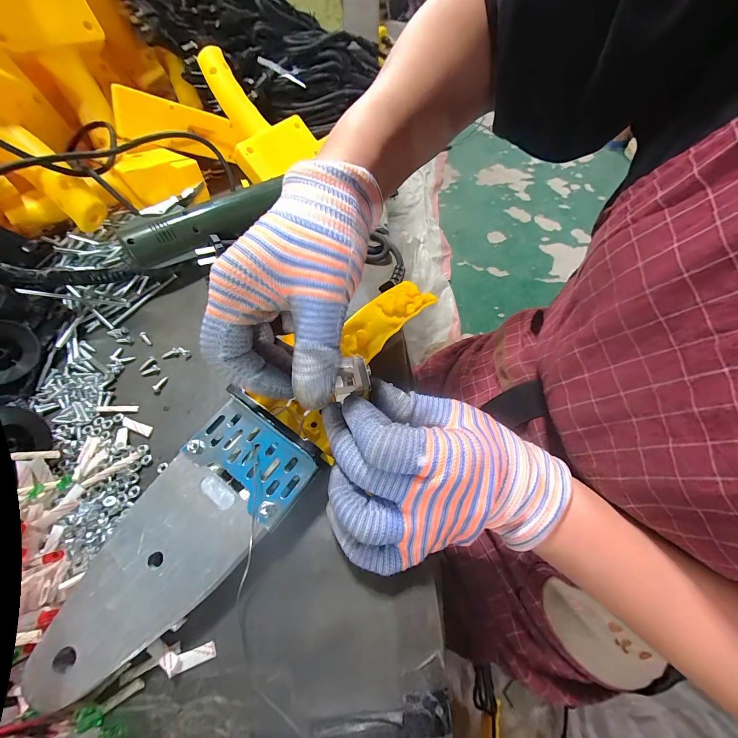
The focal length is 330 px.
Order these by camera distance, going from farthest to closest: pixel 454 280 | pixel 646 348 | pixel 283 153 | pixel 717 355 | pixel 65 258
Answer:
pixel 454 280, pixel 283 153, pixel 65 258, pixel 646 348, pixel 717 355

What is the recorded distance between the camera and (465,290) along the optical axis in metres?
1.396

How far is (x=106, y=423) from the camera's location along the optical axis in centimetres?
23.9

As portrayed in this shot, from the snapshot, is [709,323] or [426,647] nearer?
[709,323]

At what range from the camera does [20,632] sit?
0.162m

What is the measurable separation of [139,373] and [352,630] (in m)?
0.240

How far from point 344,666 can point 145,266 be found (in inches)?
13.04

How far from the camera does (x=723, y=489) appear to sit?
14.1cm

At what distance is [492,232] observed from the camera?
60.62 inches

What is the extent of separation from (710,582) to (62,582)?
342 millimetres

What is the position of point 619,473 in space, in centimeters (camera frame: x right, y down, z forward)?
(14.3, 5.9, 18.7)

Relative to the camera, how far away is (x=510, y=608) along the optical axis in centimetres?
27.4

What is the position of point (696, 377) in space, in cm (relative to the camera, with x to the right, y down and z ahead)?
(15.3, 0.4, 15.2)

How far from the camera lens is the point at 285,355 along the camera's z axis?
197 millimetres

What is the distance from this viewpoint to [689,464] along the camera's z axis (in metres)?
0.154

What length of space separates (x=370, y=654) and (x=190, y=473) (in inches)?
5.57

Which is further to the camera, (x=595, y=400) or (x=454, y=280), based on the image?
(x=454, y=280)

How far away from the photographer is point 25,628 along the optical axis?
16.3cm

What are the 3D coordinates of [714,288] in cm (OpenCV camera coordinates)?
(15.3, -3.5, 14.4)

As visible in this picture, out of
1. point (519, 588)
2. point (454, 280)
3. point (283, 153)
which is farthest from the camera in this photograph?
point (454, 280)

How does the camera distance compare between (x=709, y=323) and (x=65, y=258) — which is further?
(x=65, y=258)

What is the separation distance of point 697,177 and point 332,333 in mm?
182

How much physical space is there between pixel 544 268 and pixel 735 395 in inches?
59.47
